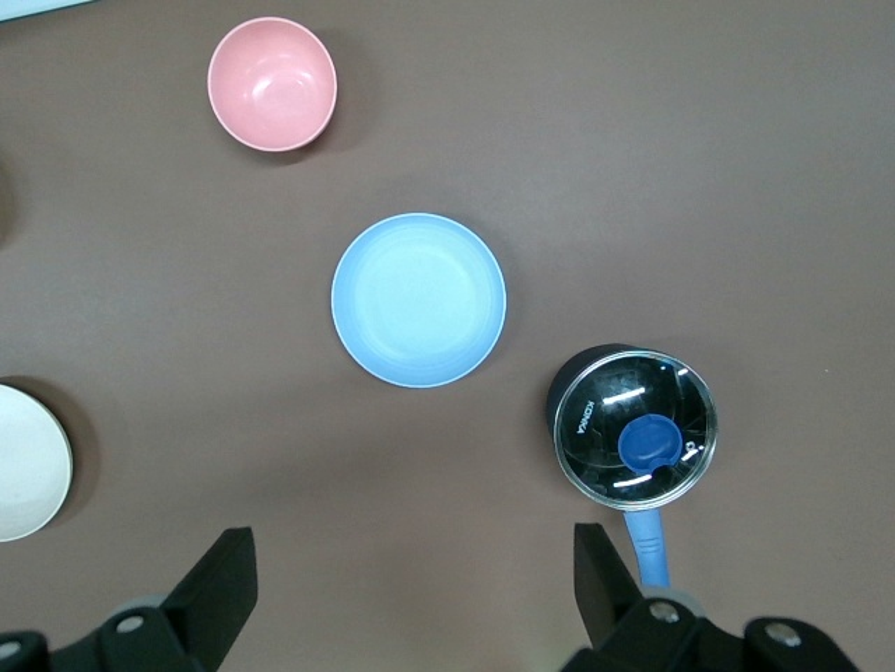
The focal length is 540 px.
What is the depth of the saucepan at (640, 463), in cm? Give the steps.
True size ~ 16.2 cm
Edge pixels: (550, 432), (695, 482)
Size in pixels = sqrt((695 - 550)**2 + (482 - 432)**2) = 153 px
Distance = focal length * true size / size in pixels = 540 * 16.2 / 153 = 57.2 cm
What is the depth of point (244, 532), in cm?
14.3
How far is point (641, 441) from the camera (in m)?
0.529
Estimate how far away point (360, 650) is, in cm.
69.2
